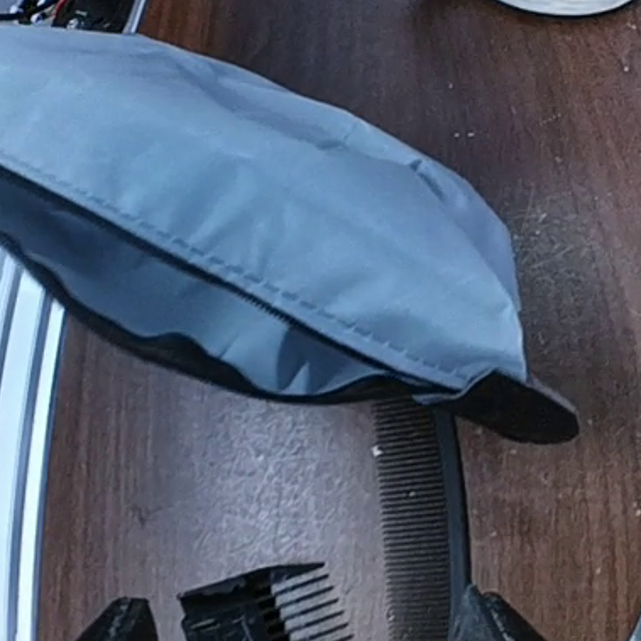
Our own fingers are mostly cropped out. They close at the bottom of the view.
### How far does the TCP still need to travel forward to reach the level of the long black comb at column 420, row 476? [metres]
0.089 metres

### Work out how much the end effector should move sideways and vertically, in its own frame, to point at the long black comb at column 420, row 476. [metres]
right by 0.041 metres and down by 0.037 metres

